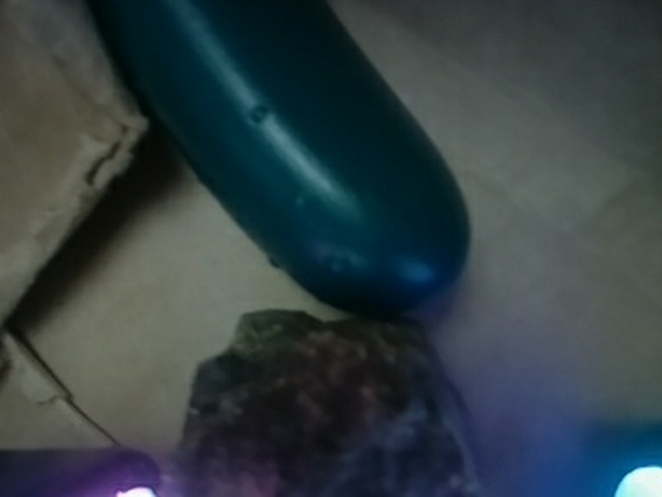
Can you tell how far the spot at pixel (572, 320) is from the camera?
Close to 72 millimetres.
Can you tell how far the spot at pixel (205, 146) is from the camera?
Close to 66 millimetres.
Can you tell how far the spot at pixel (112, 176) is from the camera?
Close to 72 millimetres.
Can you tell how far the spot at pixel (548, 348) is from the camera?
Close to 72 millimetres.
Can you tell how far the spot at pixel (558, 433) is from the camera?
Close to 71 millimetres.
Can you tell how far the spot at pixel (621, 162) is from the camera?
Close to 71 millimetres.
